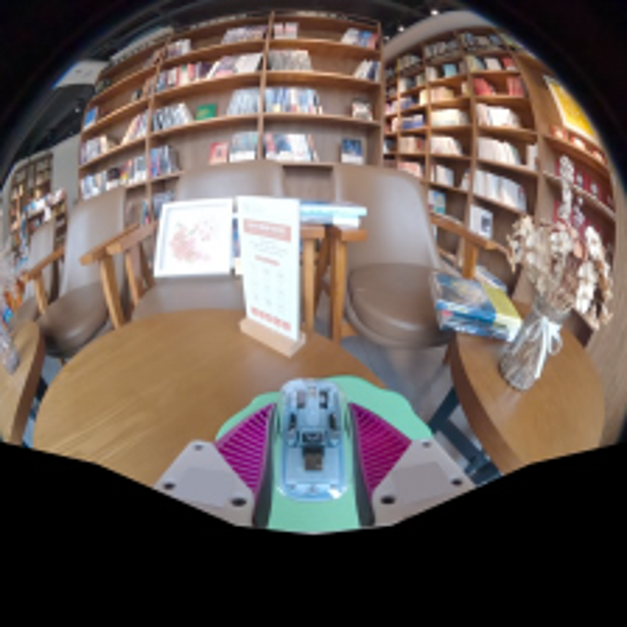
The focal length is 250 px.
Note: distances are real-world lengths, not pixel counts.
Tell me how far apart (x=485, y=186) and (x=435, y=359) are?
166.9 centimetres

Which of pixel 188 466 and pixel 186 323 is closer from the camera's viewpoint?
pixel 188 466

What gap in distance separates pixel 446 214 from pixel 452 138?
1.031 metres

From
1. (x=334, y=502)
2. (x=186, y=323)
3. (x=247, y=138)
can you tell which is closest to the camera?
(x=334, y=502)

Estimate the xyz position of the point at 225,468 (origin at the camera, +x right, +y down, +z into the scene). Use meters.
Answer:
(-0.035, 0.062, 0.077)

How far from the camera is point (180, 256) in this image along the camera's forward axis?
0.777 m

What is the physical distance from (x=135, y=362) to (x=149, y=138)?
1.836 metres

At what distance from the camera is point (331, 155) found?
1.723 metres

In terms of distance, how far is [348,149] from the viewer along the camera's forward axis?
1575 millimetres

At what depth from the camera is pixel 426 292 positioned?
2.514 ft

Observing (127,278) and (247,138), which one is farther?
(247,138)

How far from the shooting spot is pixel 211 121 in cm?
119.3

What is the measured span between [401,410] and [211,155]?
2.066 meters

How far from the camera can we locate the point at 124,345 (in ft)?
1.105

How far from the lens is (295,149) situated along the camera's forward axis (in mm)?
1448

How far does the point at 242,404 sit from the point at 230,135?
2029 millimetres

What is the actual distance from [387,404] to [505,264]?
226.8 centimetres

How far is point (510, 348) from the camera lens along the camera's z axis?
1.027ft

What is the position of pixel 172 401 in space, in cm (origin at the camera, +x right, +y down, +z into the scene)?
(-18.6, 11.7, 26.7)

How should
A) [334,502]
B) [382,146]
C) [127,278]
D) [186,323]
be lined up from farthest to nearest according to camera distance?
[382,146] > [127,278] > [186,323] > [334,502]

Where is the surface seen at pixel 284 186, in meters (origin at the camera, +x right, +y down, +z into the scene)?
(-0.114, -0.485, 0.849)

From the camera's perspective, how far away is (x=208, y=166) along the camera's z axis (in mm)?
800

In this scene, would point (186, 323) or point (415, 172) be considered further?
point (415, 172)
